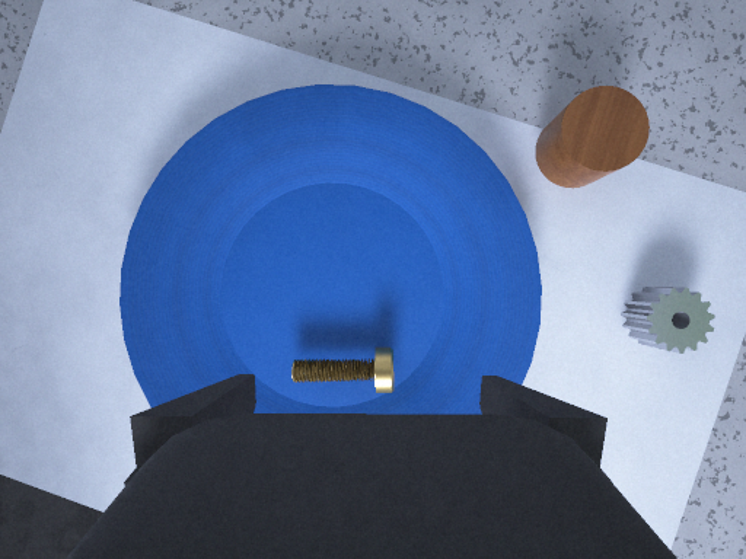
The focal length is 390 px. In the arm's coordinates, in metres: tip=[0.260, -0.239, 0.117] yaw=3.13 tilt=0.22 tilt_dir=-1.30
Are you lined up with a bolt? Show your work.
Bolt: pixel (348, 370)
Where the gripper would land: (375, 351)
Offset right in the image ≈ -0.013 m
Offset up in the image ≈ -0.007 m
Image right, in the arm's axes = (cos(yaw), sin(yaw)) = (cos(3.13), sin(3.13)) = (-1.000, 0.012)
Image up, in the arm's axes = (-sin(yaw), cos(yaw)) = (-0.012, -1.000)
Move = offset right * image right + offset up * image up = -0.013 * (-1.000, 0.012) + (-0.007) * (-0.012, -1.000) = (0.013, 0.007) m
New position = tip + move = (0.260, -0.239) + (0.013, 0.007) = (0.273, -0.232) m
Length of the move = sqrt(0.013^2 + 0.007^2) = 0.015 m
Lined up (within 0.02 m)? 0.015 < 0.02, so yes
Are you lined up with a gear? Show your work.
Gear: pixel (657, 313)
Where the gripper would land: (375, 351)
Offset right in the image ≈ 0.136 m
Offset up in the image ≈ 0.024 m
Image right, in the arm's axes = (cos(yaw), sin(yaw)) = (cos(3.13), sin(3.13)) = (-1.000, 0.012)
Image up, in the arm's axes = (-sin(yaw), cos(yaw)) = (-0.012, -1.000)
Move = offset right * image right + offset up * image up = 0.136 * (-1.000, 0.012) + 0.024 * (-0.012, -1.000) = (-0.136, -0.022) m
New position = tip + move = (0.260, -0.239) + (-0.136, -0.022) = (0.124, -0.261) m
Length of the move = sqrt((-0.136)^2 + (-0.022)^2) = 0.138 m
Lined up (within 0.02 m)? 0.138 >= 0.02, so no
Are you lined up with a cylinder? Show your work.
Cylinder: pixel (592, 137)
Where the gripper would land: (375, 351)
Offset right in the image ≈ 0.098 m
Offset up in the image ≈ 0.104 m
Image right, in the arm's axes = (cos(yaw), sin(yaw)) = (cos(3.13), sin(3.13)) = (-1.000, 0.012)
Image up, in the arm's axes = (-sin(yaw), cos(yaw)) = (-0.012, -1.000)
Move = offset right * image right + offset up * image up = 0.098 * (-1.000, 0.012) + 0.104 * (-0.012, -1.000) = (-0.099, -0.103) m
New position = tip + move = (0.260, -0.239) + (-0.099, -0.103) = (0.161, -0.342) m
Length of the move = sqrt((-0.099)^2 + (-0.103)^2) = 0.143 m
Lined up (within 0.02 m)? 0.143 >= 0.02, so no
